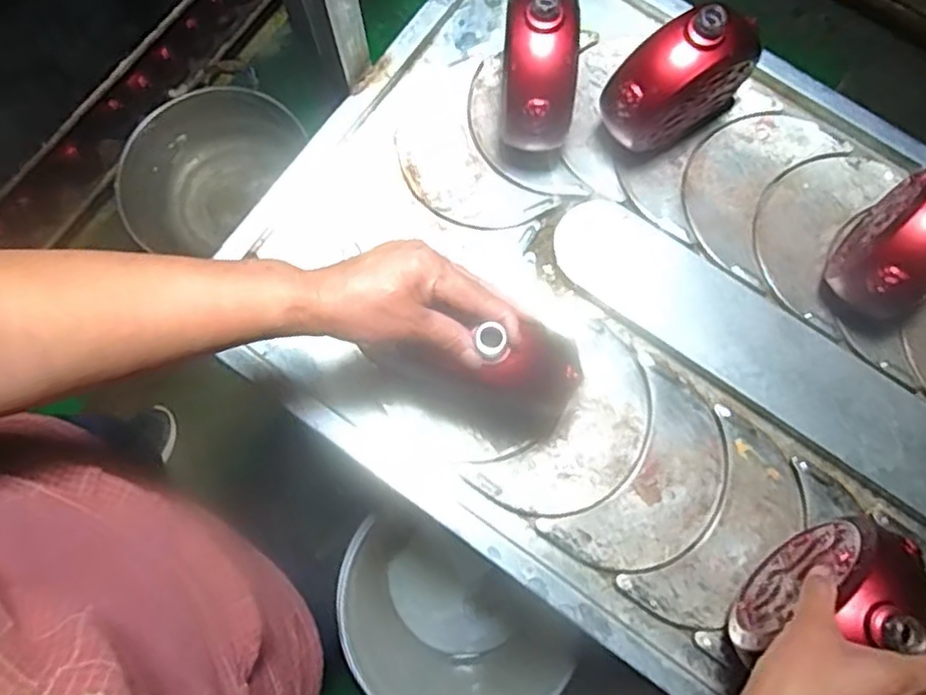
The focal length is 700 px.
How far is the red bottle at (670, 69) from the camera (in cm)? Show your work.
Opposite edges: (608, 133), (755, 23)
True span ≈ 16.0 cm
Span in pixels = √((755 − 608)² + (133 − 23)²) = 184 px
Distance from the camera = focal length × true span / span in pixels = 700 × 16.0 / 184 = 60.9 cm
